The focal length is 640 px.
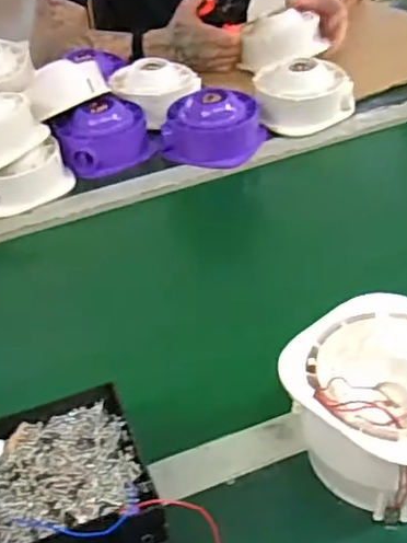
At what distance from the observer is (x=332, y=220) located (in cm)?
114.2

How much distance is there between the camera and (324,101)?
92.5 centimetres

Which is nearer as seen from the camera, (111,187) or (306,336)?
(306,336)

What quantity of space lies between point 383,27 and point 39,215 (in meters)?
0.77

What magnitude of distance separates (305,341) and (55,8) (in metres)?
0.98

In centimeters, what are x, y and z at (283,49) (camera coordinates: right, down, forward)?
(12.6, -35.0, 105.0)

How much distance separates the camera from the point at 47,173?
84.6 centimetres

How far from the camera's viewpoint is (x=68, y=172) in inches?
34.73

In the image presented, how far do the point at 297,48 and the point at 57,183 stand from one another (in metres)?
0.46

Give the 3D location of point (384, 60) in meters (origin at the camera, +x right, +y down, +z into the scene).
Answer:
(0.300, -0.348, 1.106)

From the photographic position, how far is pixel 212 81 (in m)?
1.14

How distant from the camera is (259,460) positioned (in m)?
0.51

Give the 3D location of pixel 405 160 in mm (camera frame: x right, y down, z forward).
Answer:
(339, -185, 1111)

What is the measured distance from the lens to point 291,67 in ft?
3.12

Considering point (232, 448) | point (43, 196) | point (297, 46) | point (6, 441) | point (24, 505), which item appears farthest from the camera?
point (297, 46)

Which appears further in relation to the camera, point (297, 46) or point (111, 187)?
point (297, 46)

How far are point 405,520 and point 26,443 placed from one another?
28.2 centimetres

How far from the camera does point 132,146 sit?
35.98 inches

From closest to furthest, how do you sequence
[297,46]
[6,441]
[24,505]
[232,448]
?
[24,505] < [6,441] < [232,448] < [297,46]

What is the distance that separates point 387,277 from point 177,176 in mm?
455

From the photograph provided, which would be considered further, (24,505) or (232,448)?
(232,448)

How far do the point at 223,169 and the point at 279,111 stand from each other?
0.13 metres

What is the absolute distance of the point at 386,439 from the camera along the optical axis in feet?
1.36
